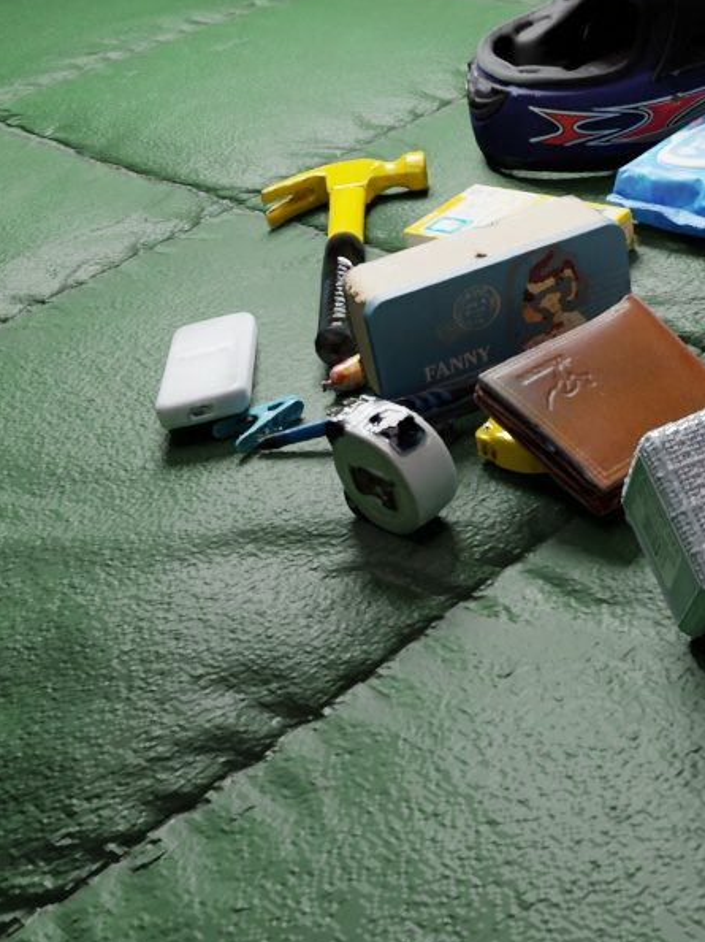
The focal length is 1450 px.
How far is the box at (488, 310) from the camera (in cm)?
87.2
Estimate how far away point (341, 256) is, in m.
1.024
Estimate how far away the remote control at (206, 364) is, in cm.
91.2
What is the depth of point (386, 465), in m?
0.735
